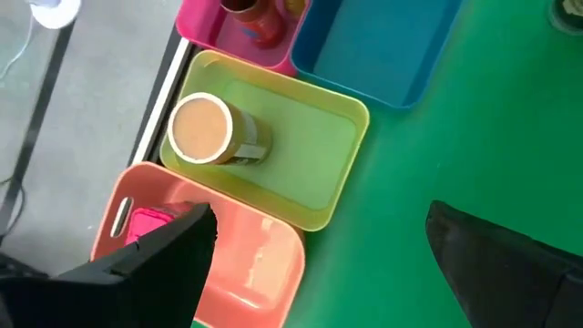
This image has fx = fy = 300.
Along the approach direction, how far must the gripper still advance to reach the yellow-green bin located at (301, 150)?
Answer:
Something like 22 cm.
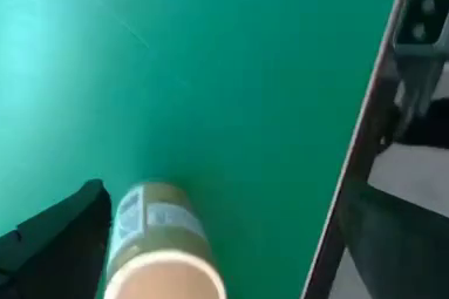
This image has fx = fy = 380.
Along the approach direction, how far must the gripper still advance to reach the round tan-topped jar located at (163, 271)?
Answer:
Something like 5 cm.
